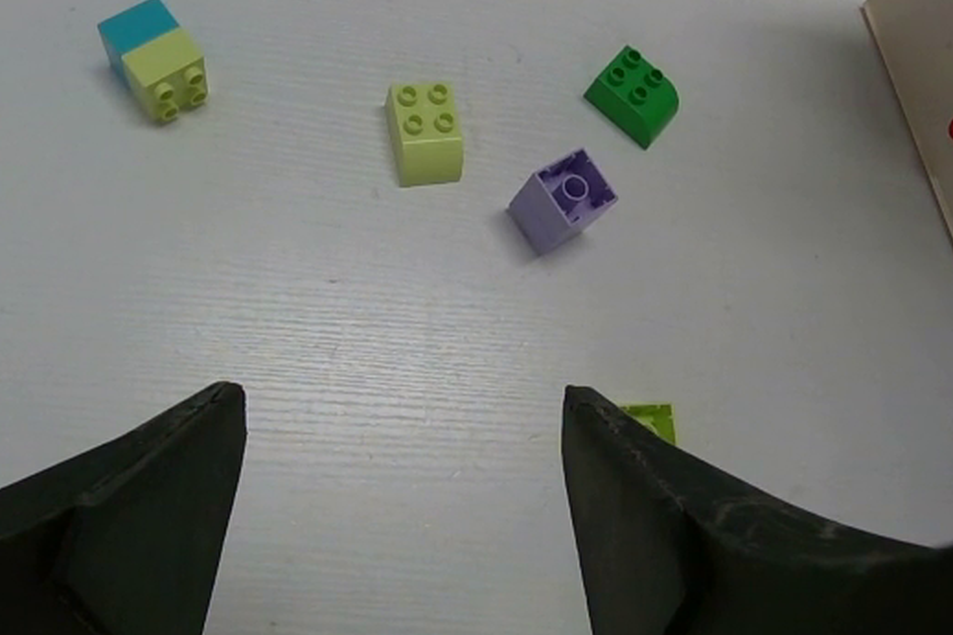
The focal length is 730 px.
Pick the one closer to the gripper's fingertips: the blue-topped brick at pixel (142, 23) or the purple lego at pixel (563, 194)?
purple lego
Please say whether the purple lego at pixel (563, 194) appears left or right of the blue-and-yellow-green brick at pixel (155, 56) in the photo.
right
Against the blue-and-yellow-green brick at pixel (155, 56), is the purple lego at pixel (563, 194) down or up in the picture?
down
